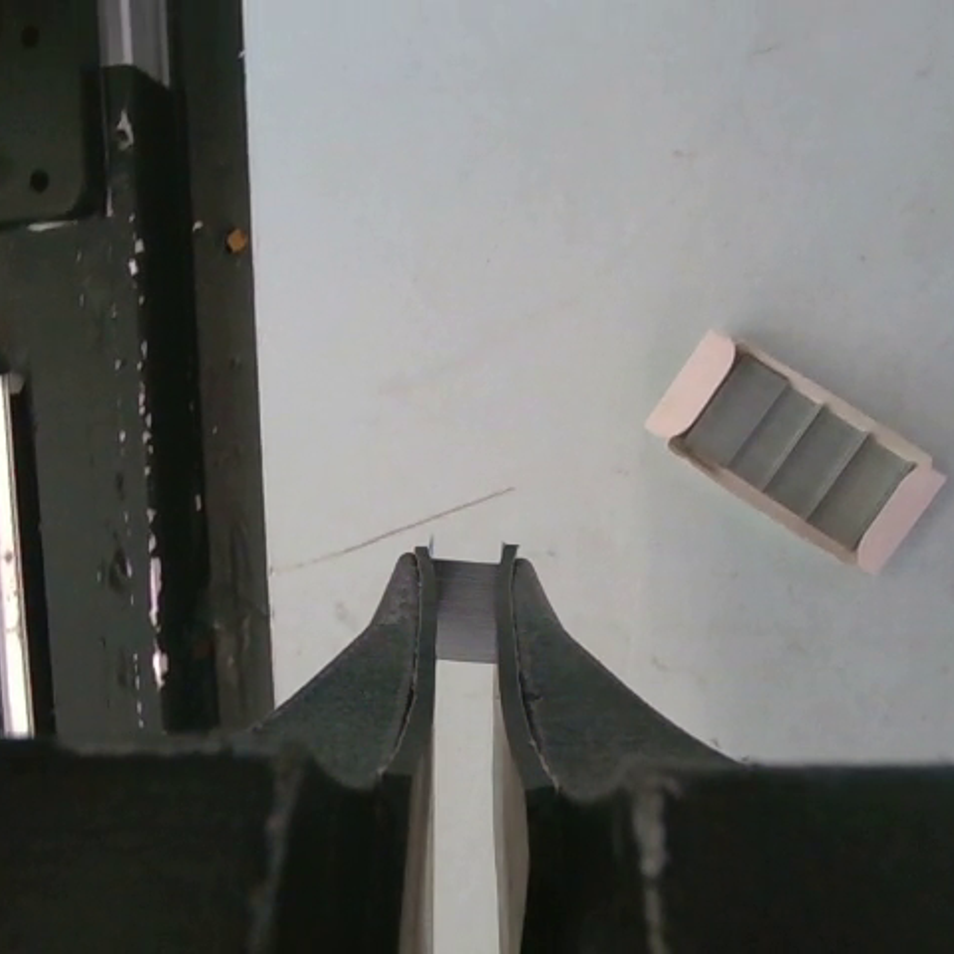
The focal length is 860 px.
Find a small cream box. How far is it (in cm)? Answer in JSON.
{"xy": [799, 450], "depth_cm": 21.4}
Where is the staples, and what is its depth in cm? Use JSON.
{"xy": [472, 619], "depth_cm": 11.2}
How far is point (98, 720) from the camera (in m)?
0.266
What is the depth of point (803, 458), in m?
0.214
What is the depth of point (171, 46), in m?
0.250
